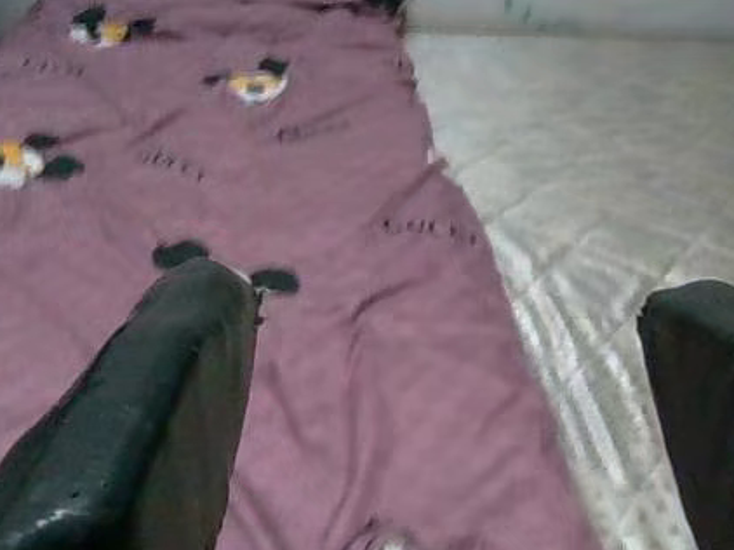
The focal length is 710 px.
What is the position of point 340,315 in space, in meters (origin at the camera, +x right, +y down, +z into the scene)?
(-0.023, 0.036, 0.617)

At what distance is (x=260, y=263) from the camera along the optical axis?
67.5cm

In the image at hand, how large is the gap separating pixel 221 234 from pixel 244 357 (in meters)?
0.632

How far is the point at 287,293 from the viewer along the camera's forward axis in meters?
0.641

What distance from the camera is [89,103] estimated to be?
36.18 inches

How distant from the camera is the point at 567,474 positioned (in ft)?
1.574

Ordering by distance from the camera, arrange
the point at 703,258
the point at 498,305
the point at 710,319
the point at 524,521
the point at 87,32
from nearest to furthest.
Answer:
the point at 710,319 → the point at 524,521 → the point at 498,305 → the point at 703,258 → the point at 87,32

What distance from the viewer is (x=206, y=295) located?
0.086 meters

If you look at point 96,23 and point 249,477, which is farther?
point 96,23

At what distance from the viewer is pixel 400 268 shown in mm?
670

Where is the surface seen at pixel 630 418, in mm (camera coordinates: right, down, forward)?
(214, 117, 565)

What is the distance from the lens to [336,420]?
52.5 cm

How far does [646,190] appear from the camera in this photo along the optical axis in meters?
0.865

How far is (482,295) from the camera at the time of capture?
2.143ft

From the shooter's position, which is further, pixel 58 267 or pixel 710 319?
pixel 58 267

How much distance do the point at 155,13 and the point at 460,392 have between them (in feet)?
2.843

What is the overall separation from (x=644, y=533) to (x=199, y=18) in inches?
38.31

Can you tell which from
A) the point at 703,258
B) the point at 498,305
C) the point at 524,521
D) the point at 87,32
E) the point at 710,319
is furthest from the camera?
the point at 87,32

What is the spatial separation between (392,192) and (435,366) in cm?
27.1

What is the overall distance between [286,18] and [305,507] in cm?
88.7

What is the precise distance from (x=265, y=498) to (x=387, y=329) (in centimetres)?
18.9

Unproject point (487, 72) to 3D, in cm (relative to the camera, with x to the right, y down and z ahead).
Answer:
(20.1, -33.5, 115.7)

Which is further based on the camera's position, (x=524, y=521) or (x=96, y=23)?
(x=96, y=23)
